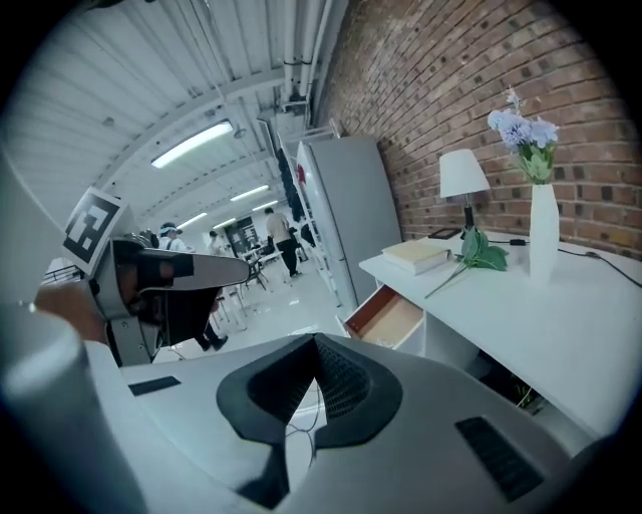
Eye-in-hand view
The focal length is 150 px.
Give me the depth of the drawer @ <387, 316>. Around 25.2 inches.
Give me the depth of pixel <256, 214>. Around 147.9 inches.
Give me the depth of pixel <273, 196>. Around 152.0 inches.
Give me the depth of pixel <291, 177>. Around 59.8 inches.
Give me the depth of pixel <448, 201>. Around 25.8 inches.
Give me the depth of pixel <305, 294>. Around 88.3 inches.
